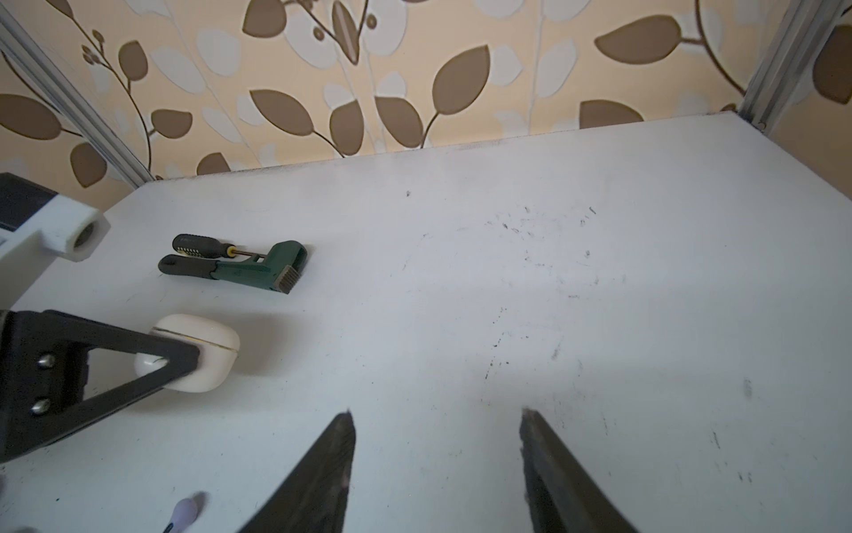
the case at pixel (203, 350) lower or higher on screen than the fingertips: higher
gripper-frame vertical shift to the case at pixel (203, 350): down: 0.062 m
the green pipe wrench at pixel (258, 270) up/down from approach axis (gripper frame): down: 0.077 m
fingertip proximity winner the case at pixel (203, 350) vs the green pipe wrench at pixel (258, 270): the case
